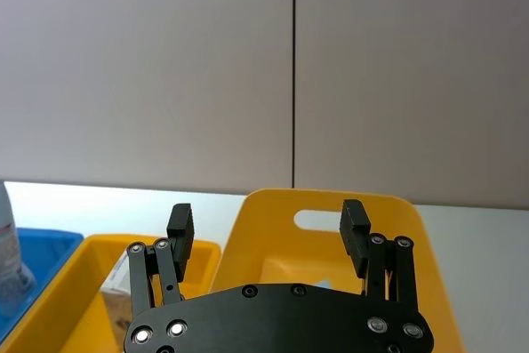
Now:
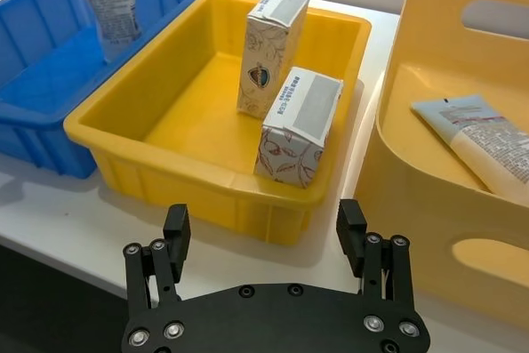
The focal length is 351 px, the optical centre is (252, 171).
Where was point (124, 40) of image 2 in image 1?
[13, 297]
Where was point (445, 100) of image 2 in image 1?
hidden
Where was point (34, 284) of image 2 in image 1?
out of view
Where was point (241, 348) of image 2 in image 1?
on the gripper
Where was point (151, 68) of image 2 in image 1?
[29, 334]
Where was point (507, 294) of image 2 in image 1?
out of view
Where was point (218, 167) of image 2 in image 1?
out of view
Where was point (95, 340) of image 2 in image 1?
out of view
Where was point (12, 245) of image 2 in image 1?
out of view
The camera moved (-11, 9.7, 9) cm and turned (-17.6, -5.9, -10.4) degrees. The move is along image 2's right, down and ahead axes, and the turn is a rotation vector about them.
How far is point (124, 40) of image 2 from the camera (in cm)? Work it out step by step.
In image 1: (13, 297)
Lens distortion: small
With the camera's turn undone = (13, 297) rotated by (17.6, 5.9, 10.4) degrees = (63, 144)
Parallax in y = 144 − 40 = 104 px
Pixels from centre = 144 − 171 = -27 px
Depth = (focal length × move down − pixels from centre × move ahead) ÷ parallax = (351 × 9.7 − (-27) × 9) ÷ 104 = (3404.7 − (-243)) ÷ 104 = 3647.7 ÷ 104 = 35.1 cm
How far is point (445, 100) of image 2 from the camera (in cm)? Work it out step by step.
In image 1: hidden, so can't triangulate
Depth by eye ≈ 35.1 cm
